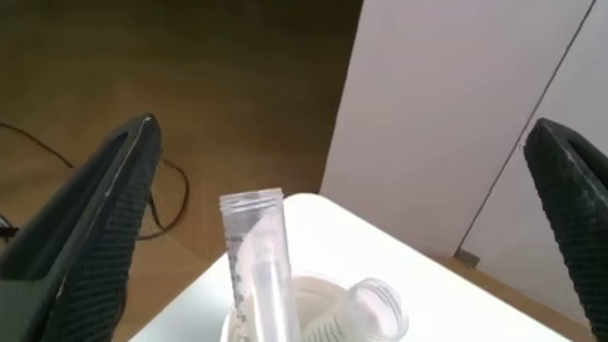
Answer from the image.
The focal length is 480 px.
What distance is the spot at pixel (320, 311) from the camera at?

0.8 feet.

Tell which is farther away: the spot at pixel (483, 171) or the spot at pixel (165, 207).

The spot at pixel (165, 207).

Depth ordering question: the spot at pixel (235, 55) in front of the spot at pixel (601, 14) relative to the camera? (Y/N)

N.

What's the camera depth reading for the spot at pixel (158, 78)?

6.1 feet.

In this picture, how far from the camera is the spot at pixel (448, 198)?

3.9 feet.

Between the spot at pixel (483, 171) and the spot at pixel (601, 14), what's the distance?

1.4 feet.

